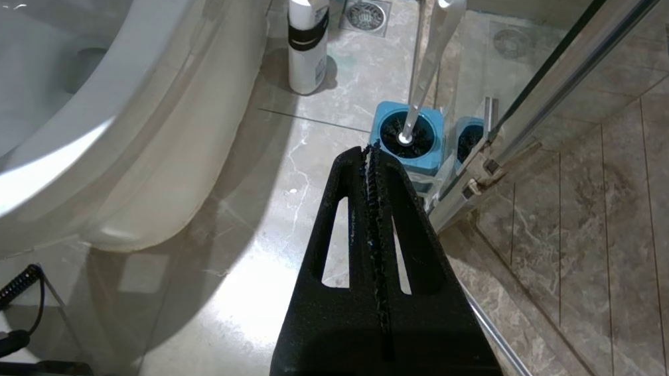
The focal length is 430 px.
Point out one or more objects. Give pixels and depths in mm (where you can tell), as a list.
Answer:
- holder (407, 136): 600 mm
- glass shower door (559, 56)

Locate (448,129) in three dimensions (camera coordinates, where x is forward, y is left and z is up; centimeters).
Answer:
(62.2, -16.0, 8.4)

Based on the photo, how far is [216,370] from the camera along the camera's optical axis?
0.613 meters

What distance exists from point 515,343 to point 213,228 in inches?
18.85

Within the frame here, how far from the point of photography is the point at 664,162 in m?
0.789

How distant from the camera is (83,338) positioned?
61.7 cm

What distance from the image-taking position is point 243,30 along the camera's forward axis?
26.74 inches

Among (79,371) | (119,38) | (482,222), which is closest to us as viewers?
(119,38)

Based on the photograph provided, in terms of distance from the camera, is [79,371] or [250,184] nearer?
[79,371]

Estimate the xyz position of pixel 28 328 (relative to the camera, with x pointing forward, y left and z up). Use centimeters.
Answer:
(61.4, 45.1, -20.7)

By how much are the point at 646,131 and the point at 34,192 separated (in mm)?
951

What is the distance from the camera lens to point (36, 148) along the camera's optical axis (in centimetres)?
31.6

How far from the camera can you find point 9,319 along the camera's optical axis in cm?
61.5

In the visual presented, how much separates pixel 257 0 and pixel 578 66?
619 millimetres

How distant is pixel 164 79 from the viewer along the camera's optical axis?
14.95 inches

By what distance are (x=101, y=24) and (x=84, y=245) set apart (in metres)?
0.336

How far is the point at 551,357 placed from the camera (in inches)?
23.82

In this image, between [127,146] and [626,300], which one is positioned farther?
[626,300]
